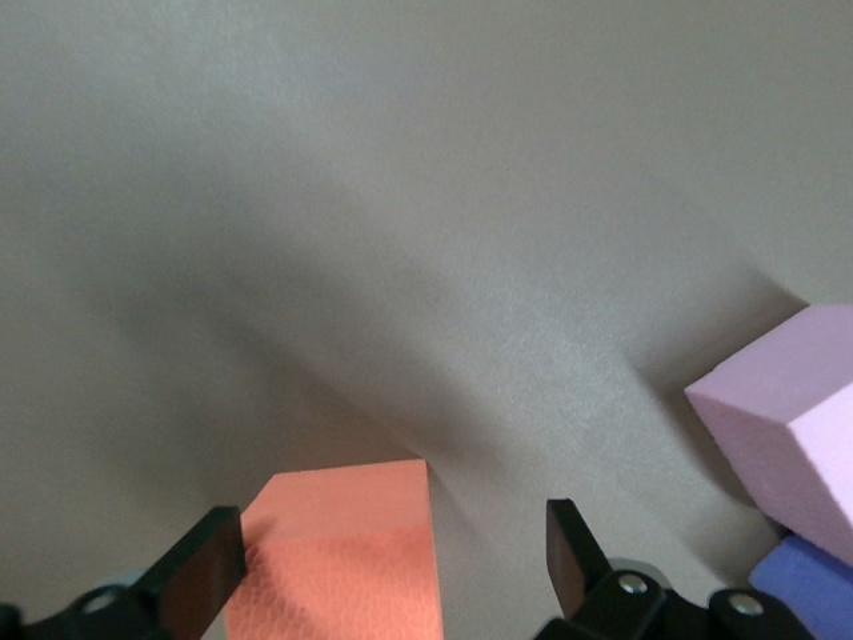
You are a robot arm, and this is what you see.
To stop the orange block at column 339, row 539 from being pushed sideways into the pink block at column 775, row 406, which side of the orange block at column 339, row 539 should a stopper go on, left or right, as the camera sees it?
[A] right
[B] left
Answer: [A] right
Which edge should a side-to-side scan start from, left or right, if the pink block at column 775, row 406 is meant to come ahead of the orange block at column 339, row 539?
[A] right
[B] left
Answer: [A] right
